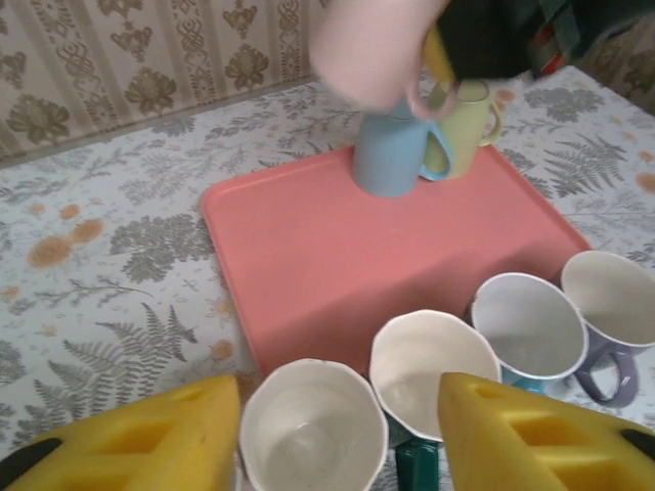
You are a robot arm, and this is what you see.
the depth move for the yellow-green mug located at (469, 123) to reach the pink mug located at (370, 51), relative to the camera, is closer
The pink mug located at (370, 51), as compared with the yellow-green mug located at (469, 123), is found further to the left in the image.
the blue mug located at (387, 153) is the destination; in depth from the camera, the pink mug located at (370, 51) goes farther
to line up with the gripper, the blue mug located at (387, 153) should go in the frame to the left.
